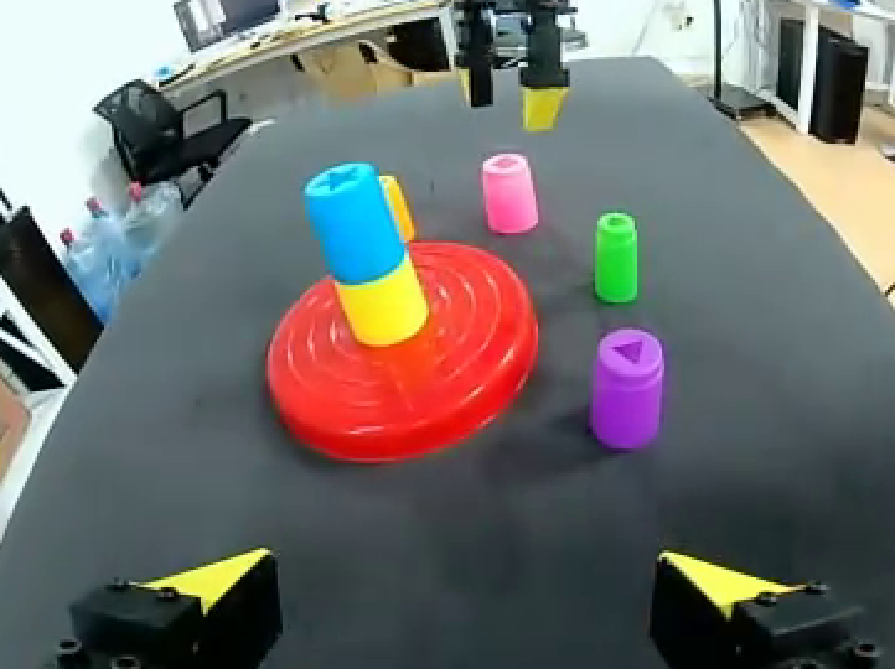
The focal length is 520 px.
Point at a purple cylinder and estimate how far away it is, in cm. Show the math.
Pixel: (628, 370)
Edge pixels: (593, 390), (663, 390)
Size in the image = 663 − 593 = 70 px
Physical size ≈ 3.2 cm
Distance = focal length × physical size / size in the image = 520 × 3.2 / 70 = 23.8 cm
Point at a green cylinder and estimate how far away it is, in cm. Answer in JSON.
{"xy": [618, 229], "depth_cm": 28.8}
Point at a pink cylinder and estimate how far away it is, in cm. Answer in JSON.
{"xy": [507, 174], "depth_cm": 36.9}
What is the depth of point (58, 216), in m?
1.72
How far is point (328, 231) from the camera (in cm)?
25.1
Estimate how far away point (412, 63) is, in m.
2.50
